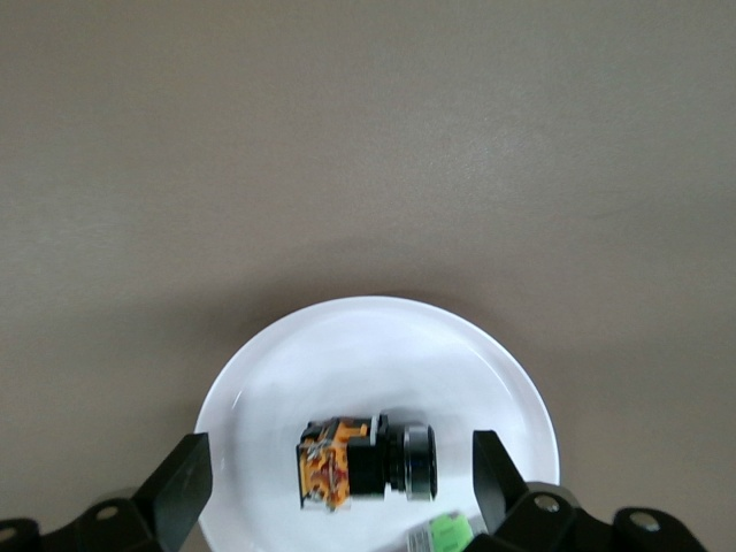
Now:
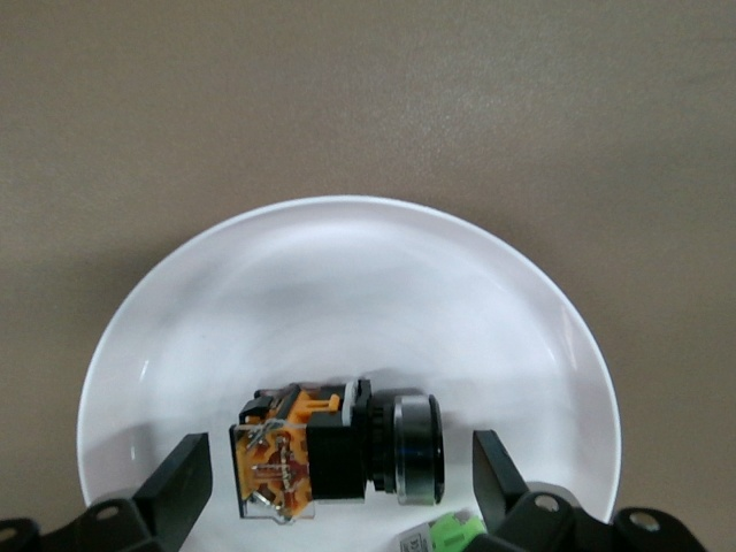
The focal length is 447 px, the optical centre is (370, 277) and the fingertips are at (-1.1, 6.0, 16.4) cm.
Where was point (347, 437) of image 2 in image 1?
[373, 453]
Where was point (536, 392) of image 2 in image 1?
[502, 424]
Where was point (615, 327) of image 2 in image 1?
[558, 379]
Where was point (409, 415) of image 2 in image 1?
[414, 439]
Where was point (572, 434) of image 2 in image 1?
[528, 454]
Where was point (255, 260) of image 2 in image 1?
[309, 334]
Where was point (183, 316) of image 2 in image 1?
[260, 371]
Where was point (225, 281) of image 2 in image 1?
[289, 347]
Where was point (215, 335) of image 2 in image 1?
[281, 383]
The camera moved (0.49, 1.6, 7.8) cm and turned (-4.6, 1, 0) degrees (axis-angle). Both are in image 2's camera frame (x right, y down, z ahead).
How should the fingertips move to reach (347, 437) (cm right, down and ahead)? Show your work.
Same point in image 1: (373, 453)
Lens distortion: small
Corrected for the turn = (373, 453) rotated by (4.6, -1, 0) degrees = (365, 413)
Disparity in y = 413 − 437 = -24 px
Pixels from centre = 413 − 277 = 136 px
Depth = (focal length × move down − pixels from centre × move ahead) / disparity = (447 × 1.6 − 136 × 7.8) / (-24) = (715.2 − 1060.8) / (-24) = -345.6 / (-24) = 14.4 cm
Right of the camera = (x − centre x) × depth / focal length = (347 − 370) × 14.4 / 447 = -0.7 cm
Down from the camera = (y − centre y) × depth / focal length = (437 − 277) × 14.4 / 447 = 5.2 cm
Offset = (right, down, depth) − fingertips = (-0.7, 5.2, 14.4) − (-1.1, 6.0, 16.4) = (0.4, -0.8, -2.0) cm
Between the fingers? maybe
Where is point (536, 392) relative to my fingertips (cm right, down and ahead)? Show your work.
Same point in image 1: (502, 424)
Lens distortion: small
Corrected for the turn = (502, 424) rotated by (4.6, -1, 0) degrees = (491, 385)
Disparity in x = 491 − 536 = -45 px
Pixels from centre = 491 − 370 = 121 px
Depth = (focal length × move right − pixels from centre × move ahead) / disparity = (447 × 0.49 − 121 × 7.8) / (-45) = (219.03 − 943.8) / (-45) = -724.77 / (-45) = 16.1 cm
Right of the camera = (x − centre x) × depth / focal length = (536 − 370) × 16.1 / 447 = 6.0 cm
Down from the camera = (y − centre y) × depth / focal length = (392 − 277) × 16.1 / 447 = 4.1 cm
Offset = (right, down, depth) − fingertips = (6.0, 4.1, 16.1) − (-1.1, 6.0, 16.4) = (7.1, -1.9, -0.3) cm
Between the fingers? no
